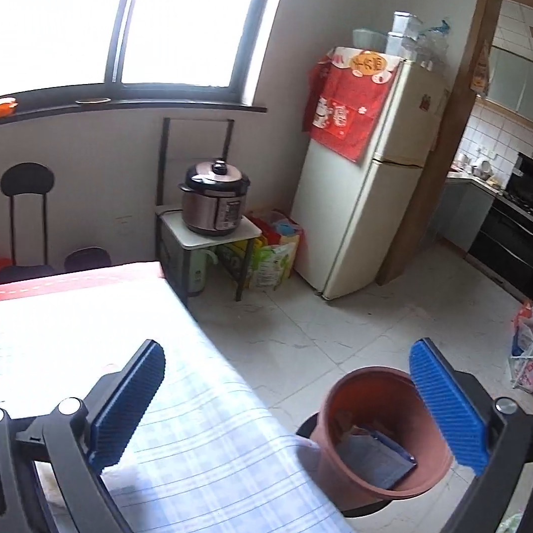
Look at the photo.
Prompt: A rangefinder aimed at the pressure cooker at 214,198 accidentally measured the blue-grey packet at 375,456 instead. Is the resulting reading for the pressure cooker at 214,198 too low or too high?
Response: too low

Prompt: If both were the same real size, which would look bigger in the photo: the pressure cooker at 214,198 or the blue-grey packet at 375,456?
Response: the blue-grey packet

Prompt: To get the blue-grey packet at 375,456 out of the picture by the longest sideways route, do I slide it left or right?
Response: left

Prompt: When adding a border on one side to centre the pot at 368,372, which side gets the border, right or left?
Response: right

Prompt: To widen the gap between the blue-grey packet at 375,456 and the pressure cooker at 214,198 by moving only the blue-grey packet at 375,456, should it be shoved right or left in the image?
Response: right

Prompt: If we cropped this photo down to only its left half, would the part of the pot at 368,372 still be in it?
Response: no

